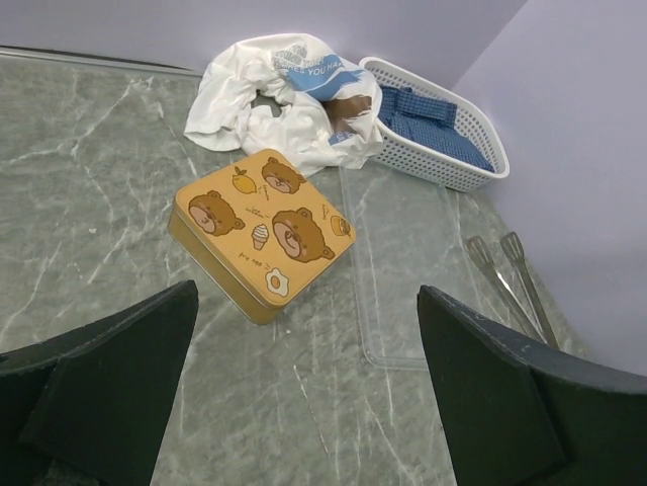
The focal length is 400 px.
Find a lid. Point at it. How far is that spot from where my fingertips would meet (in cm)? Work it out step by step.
Where the fingertips would meet: at (306, 292), depth ~ 14.9 cm
Lid: at (257, 215), depth ~ 49.0 cm
Ahead = object depth - fingertip depth = 49.0 - 14.9 = 34.1 cm
Right of the fingertips ~ -7.4 cm
Down from the fingertips ~ -5.5 cm
Distance = sqrt(ahead**2 + right**2 + down**2) = sqrt(34.1**2 + (-7.4)**2 + (-5.5)**2) = 35.3 cm
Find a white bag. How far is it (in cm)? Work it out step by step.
Position in the image: (295, 70)
Opposite edges: (203, 76), (375, 123)
Apparent size = sqrt((375 - 203)**2 + (123 - 76)**2) = 178 px
True size ~ 29.7 cm
Distance from the camera = focal length * true size / apparent size = 400 * 29.7 / 178 = 66.7 cm
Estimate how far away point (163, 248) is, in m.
0.477
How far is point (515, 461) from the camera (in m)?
0.075
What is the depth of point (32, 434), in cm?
6.6
